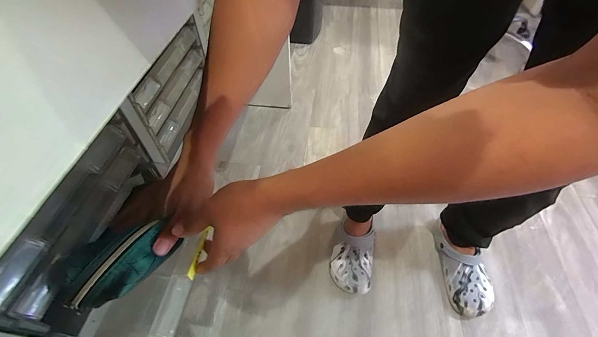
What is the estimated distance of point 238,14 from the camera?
0.313 metres

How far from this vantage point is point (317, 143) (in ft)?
3.644

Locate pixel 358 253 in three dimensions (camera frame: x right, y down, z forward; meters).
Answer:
(0.160, 0.228, 0.755)

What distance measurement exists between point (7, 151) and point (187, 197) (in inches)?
8.76

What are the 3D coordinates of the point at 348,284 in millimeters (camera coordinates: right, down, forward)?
(125, 293, 713)

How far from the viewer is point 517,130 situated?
0.158 meters

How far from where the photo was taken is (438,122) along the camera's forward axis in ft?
0.641

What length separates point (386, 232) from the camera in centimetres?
85.5

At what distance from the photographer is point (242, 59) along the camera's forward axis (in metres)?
0.337

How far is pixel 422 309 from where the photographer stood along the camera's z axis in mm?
719

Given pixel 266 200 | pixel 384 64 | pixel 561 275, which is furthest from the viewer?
pixel 384 64

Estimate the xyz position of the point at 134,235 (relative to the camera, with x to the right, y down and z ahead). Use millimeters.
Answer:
(-197, 79, 336)

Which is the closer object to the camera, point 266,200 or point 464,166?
point 464,166

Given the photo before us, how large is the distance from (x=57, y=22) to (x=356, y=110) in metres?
1.156

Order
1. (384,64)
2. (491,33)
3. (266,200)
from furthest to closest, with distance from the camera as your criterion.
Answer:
(384,64), (491,33), (266,200)

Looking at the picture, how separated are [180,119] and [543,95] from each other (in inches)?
20.67

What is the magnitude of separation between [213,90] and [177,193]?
140mm

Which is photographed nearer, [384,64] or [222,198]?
[222,198]

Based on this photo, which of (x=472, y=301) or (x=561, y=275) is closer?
(x=472, y=301)

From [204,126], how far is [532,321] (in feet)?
2.951

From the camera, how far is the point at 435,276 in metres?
0.765

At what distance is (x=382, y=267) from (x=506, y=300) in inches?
12.25

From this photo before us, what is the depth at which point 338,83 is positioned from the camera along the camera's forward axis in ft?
4.398
